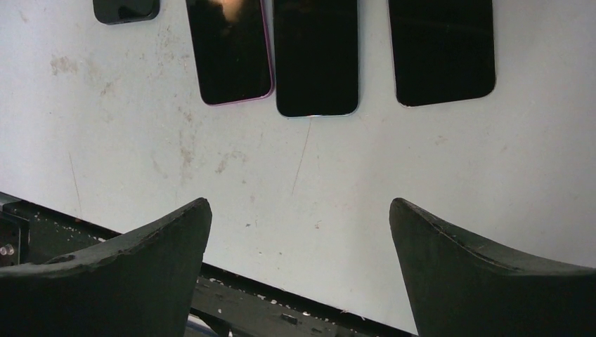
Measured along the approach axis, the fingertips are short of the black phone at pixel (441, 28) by 13.9 cm.
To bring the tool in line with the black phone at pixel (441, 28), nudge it right.
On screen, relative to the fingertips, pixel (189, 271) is lower.
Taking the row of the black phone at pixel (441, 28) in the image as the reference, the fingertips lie below it.
